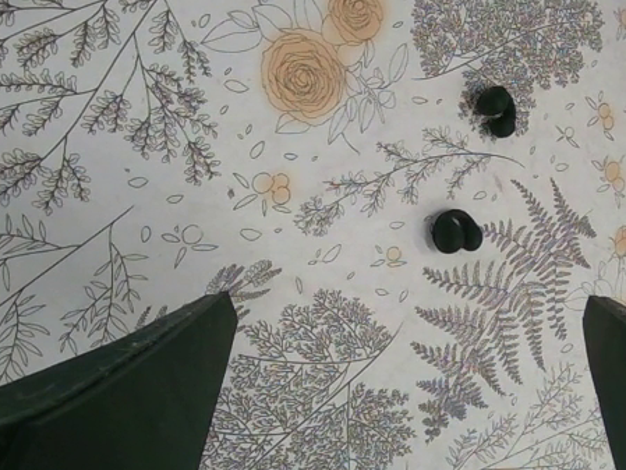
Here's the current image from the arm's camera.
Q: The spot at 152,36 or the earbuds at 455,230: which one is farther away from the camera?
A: My answer is the earbuds at 455,230.
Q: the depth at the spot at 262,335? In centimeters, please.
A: Around 27.1 centimeters.
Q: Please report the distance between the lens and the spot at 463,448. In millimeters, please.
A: 311 millimeters, roughly.
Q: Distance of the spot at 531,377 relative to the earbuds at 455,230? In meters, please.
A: The distance is about 0.103 meters.
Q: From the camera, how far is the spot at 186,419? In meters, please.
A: Maybe 0.125 meters.
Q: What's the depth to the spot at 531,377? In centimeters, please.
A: Depth: 32.4 centimeters.
